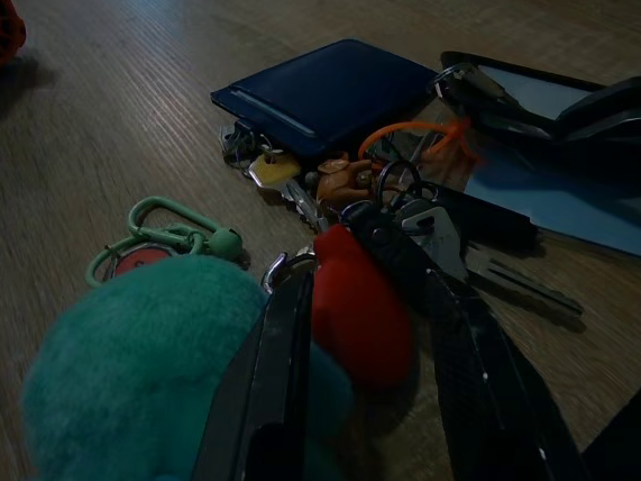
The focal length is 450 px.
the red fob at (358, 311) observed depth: 13.5cm
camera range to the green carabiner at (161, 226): 19.9cm
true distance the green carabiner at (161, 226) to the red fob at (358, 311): 10.6cm
